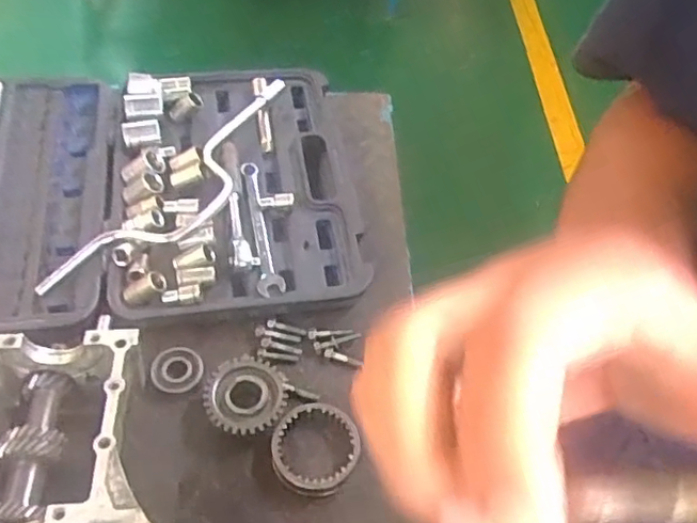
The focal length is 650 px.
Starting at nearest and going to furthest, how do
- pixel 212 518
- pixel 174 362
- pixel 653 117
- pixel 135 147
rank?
pixel 653 117 < pixel 212 518 < pixel 174 362 < pixel 135 147

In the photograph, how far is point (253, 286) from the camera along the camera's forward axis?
71.0cm

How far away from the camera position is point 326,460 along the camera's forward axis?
0.62 meters

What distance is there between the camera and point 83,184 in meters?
0.81

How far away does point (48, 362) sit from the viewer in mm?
597

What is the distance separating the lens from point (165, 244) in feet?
2.29

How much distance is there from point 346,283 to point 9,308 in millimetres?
357

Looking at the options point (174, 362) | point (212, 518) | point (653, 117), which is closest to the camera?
point (653, 117)

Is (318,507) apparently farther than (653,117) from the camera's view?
Yes

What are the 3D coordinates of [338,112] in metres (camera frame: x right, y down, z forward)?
(-0.013, -0.200, 0.881)

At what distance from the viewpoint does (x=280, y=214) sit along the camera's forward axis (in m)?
0.77

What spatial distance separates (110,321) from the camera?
0.67m

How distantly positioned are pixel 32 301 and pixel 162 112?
0.30 m

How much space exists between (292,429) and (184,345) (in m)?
0.15

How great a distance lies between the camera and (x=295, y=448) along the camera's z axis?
0.62 metres

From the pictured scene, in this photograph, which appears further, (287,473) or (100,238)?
(100,238)

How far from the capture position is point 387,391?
138 mm

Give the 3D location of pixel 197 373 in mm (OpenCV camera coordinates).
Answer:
(-152, 113, 661)

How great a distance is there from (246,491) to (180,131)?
0.49 m

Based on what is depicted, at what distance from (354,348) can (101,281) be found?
0.28 meters

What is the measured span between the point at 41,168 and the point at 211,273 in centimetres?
29.8

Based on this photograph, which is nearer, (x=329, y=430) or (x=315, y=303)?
(x=329, y=430)

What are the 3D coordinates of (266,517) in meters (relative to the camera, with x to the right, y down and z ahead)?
(-0.075, 0.232, 0.594)
